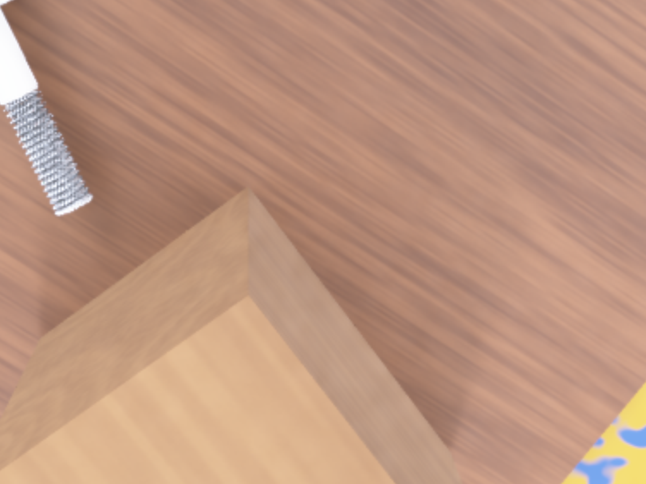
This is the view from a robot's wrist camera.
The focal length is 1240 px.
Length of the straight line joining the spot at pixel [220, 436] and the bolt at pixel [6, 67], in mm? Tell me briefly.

That's roughly 85 mm.

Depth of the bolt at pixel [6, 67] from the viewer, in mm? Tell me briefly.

About 221 mm from the camera.

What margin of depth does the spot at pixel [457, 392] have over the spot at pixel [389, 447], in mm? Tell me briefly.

That's about 60 mm.

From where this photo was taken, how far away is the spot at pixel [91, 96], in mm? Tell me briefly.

That's 237 mm.

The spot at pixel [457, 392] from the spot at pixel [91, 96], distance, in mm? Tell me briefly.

About 95 mm apart.

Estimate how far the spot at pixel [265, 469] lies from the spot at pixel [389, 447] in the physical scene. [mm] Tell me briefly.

approx 25 mm

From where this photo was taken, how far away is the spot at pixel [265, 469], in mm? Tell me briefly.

179 mm from the camera.

